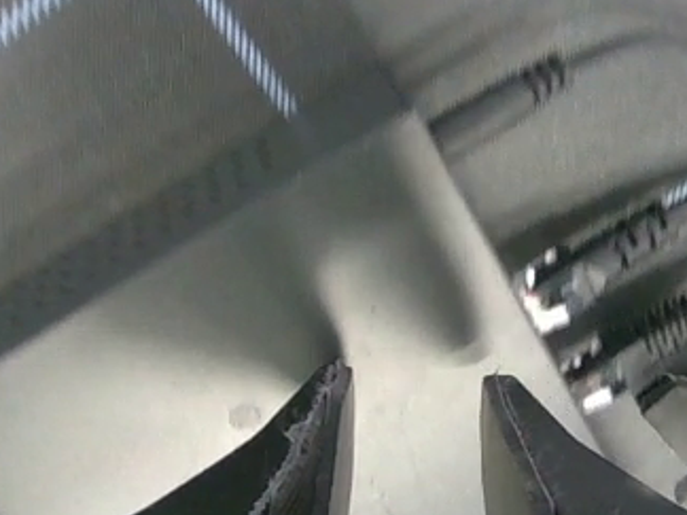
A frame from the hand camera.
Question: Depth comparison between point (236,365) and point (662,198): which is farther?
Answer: Point (662,198).

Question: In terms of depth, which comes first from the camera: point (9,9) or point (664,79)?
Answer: Point (9,9).

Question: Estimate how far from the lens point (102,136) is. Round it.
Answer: Approx. 15 cm.

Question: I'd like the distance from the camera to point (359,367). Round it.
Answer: Approx. 15 cm.

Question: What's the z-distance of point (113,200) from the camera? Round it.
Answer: Approx. 15 cm.

